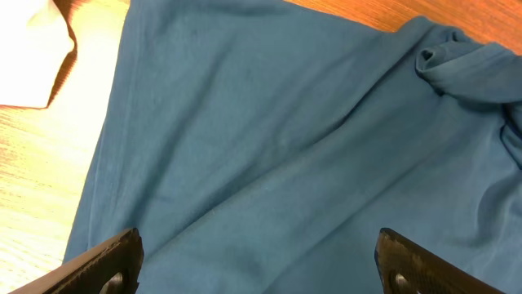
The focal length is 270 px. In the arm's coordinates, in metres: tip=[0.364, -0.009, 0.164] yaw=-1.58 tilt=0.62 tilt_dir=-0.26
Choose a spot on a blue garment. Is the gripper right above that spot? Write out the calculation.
Blue garment: at (307, 129)
Where the gripper would land: (228, 206)
Gap right in the picture ≈ 0.083 m
Gap up in the picture ≈ 0.082 m
Picture right, in the arm's axes = (cos(yaw), sin(yaw)) = (cos(-1.58), sin(-1.58)) = (-0.009, -1.000)
Picture up, in the arm's axes = (-sin(yaw), cos(yaw)) = (1.000, -0.009)
Move = gap right × picture right + gap up × picture up = 0.083 × (-0.009, -1.000) + 0.082 × (1.000, -0.009) = (0.081, -0.084) m
Target = tip + move = (0.364, -0.009) + (0.081, -0.084) = (0.445, -0.093) m
Length of the move = √(0.081² + (-0.084)²) = 0.117 m
Lined up (within 0.02 m)? 0.117 ≥ 0.02, so no
